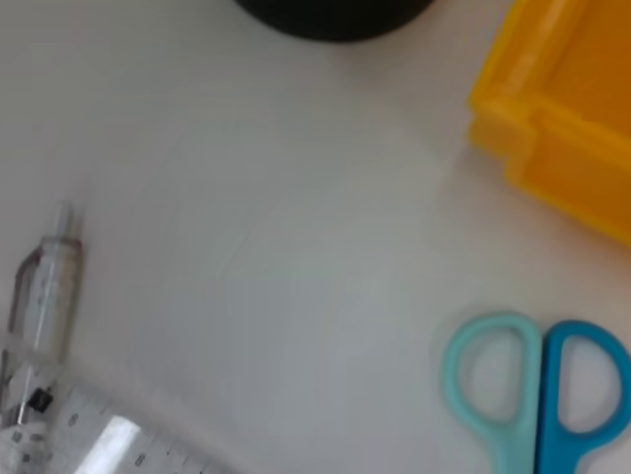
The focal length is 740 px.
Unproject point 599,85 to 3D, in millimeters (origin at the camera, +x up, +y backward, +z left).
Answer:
(45, -219, -84)

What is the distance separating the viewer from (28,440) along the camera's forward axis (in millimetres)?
200

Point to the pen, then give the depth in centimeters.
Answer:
(33, 334), 20.7 centimeters

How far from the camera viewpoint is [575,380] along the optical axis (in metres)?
0.20

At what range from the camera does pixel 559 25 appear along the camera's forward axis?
14.9 cm

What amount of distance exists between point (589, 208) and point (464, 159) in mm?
46

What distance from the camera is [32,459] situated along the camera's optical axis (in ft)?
0.65

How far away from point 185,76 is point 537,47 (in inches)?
4.46

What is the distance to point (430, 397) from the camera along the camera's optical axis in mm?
202

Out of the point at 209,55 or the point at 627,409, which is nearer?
the point at 627,409

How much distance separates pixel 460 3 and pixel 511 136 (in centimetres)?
8.3

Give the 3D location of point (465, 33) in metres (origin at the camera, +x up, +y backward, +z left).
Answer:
(0.062, -0.227, -0.046)

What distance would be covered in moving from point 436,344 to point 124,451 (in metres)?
0.09

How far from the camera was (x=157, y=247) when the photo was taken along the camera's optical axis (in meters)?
0.21

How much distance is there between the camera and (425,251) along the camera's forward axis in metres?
0.21

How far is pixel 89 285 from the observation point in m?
0.21
